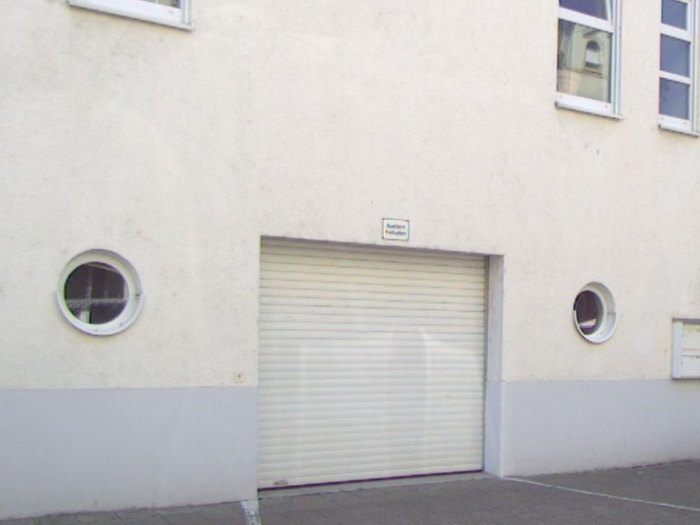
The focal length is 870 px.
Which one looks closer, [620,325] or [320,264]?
[320,264]

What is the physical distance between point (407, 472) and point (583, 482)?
186cm

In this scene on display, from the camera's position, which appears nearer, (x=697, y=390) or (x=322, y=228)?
(x=322, y=228)

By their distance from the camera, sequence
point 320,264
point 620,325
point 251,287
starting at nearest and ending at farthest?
point 251,287 → point 320,264 → point 620,325

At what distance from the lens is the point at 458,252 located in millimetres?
9441

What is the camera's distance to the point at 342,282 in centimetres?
876

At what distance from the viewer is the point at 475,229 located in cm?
912

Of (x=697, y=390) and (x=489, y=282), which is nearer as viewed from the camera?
(x=489, y=282)

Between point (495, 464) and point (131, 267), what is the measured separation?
419 centimetres

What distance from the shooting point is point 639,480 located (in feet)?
28.9

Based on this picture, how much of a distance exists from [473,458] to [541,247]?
7.69 ft

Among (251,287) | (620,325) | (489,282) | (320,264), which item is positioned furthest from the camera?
(620,325)

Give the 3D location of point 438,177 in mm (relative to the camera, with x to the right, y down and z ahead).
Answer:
(917, -829, 8927)

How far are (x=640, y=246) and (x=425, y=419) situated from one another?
3.39 meters

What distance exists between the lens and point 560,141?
9.70 metres

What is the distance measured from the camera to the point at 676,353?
1023cm

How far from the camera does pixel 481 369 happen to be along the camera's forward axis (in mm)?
9424

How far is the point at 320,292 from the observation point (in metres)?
8.63

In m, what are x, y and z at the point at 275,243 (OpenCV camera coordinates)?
(-0.68, -0.16, 8.46)

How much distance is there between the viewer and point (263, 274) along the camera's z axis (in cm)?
839

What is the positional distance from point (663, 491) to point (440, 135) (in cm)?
408

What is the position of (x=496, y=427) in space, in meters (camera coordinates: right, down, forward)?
(1.57, 1.70, 9.16)

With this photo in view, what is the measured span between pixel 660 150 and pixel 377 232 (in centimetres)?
408
